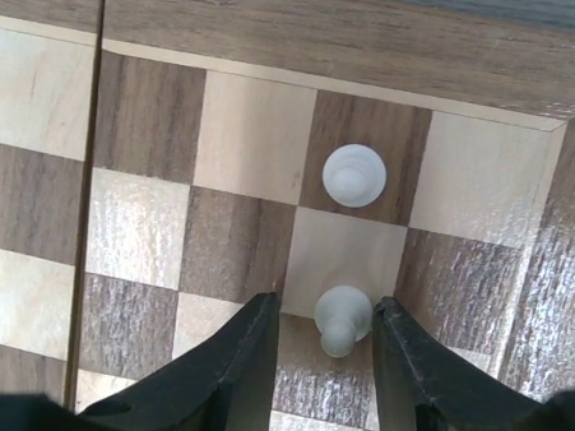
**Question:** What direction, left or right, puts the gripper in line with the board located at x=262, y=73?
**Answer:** left

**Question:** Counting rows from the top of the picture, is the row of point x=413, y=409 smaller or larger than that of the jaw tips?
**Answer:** The row number is larger for point x=413, y=409.

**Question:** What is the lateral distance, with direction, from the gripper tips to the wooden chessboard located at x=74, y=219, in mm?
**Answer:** It's 70 millimeters to the left.

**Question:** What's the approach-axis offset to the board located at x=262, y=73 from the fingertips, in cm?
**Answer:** 4.2 centimeters in the pointing direction.

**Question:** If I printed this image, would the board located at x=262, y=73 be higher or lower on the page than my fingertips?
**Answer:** In the image, the board located at x=262, y=73 appears higher than the fingertips.

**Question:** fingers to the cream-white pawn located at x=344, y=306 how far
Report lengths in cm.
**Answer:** 0.6 centimeters in a straight line.

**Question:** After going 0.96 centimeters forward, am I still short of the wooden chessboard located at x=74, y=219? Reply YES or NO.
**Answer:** YES

